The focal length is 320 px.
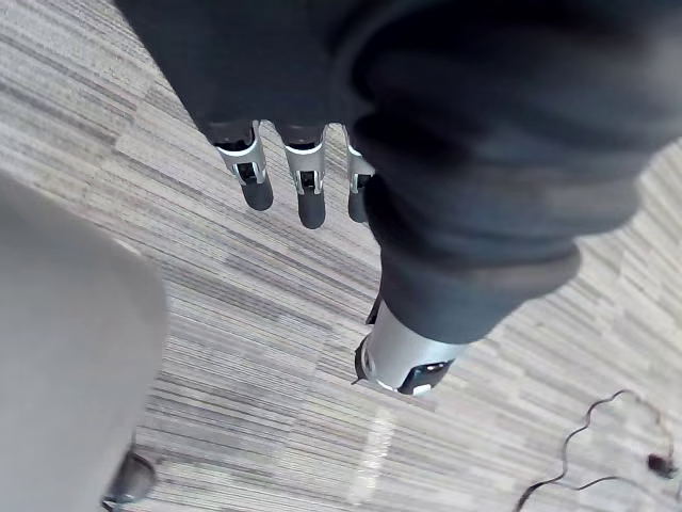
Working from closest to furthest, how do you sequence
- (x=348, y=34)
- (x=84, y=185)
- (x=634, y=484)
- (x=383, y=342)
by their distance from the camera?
(x=348, y=34) < (x=383, y=342) < (x=84, y=185) < (x=634, y=484)

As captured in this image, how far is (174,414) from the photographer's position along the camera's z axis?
0.518 m

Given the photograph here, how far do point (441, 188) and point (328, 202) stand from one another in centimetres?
59.8

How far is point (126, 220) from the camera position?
502mm

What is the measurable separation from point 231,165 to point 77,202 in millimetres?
488

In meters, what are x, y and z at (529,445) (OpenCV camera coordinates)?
(0.475, 0.474, 0.861)

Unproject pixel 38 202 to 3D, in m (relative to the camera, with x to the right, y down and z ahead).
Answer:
(-0.161, -0.033, 0.166)

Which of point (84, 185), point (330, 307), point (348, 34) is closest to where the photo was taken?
point (348, 34)

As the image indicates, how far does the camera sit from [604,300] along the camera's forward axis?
3.397 ft

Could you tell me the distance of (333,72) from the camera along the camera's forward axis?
0.230ft

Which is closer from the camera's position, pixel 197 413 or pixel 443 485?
pixel 197 413

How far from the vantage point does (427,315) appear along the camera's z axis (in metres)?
0.101

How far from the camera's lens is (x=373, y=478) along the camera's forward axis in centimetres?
66.9

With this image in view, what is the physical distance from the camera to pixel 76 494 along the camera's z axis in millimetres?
148

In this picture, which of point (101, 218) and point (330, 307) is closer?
point (101, 218)

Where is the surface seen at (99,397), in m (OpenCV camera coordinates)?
(-0.126, 0.065, 0.162)

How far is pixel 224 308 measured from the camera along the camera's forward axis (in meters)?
0.557

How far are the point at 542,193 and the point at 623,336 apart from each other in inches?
53.29

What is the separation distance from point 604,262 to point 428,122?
1276mm

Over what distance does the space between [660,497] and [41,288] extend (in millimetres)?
1784

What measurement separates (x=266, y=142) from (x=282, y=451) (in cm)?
56.9

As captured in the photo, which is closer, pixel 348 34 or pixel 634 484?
pixel 348 34

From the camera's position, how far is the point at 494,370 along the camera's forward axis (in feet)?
2.700
